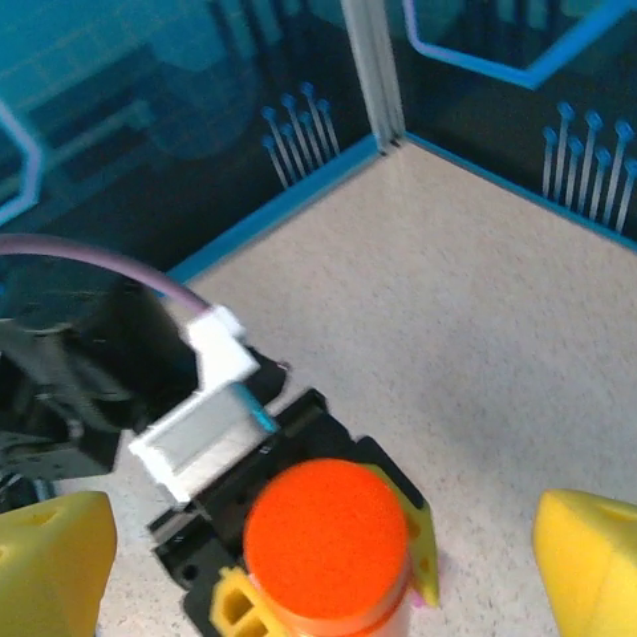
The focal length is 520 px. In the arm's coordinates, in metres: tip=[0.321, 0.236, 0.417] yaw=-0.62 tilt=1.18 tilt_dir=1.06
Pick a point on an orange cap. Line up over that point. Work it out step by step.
Orange cap: pixel (327, 530)
Spot straight below the gripper: (384, 601)
Error right in the picture ≈ -0.015 m
Error up in the picture ≈ 0.020 m
Picture right, in the arm's axes = (cos(yaw), sin(yaw)) = (cos(-0.62), sin(-0.62)) = (0.814, -0.581)
Picture up, in the arm's axes = (-sin(yaw), cos(yaw)) = (0.581, 0.814)
Move = error right * picture right + error up * picture up = -0.015 * (0.814, -0.581) + 0.020 * (0.581, 0.814) = (-0.001, 0.025) m
Goal = tip + move = (0.321, 0.236) + (-0.001, 0.025) = (0.320, 0.261) m
Distance to move = sqrt((-0.001)^2 + 0.025^2) = 0.025 m
Lined up before moving (within 0.02 m)? 0.025 >= 0.02, so no
